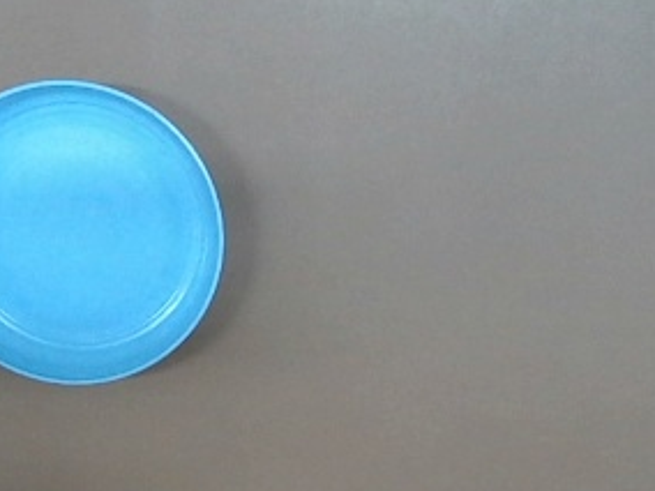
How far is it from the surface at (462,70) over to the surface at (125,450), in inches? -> 13.4 inches
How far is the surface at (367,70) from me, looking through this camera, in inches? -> 22.3 inches
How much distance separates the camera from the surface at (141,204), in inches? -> 22.4 inches
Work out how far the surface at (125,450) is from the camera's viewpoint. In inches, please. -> 24.1 inches
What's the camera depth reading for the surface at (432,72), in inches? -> 22.4 inches
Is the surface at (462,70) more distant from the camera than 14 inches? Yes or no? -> Yes
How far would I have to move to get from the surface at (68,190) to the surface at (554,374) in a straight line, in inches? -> 13.7 inches
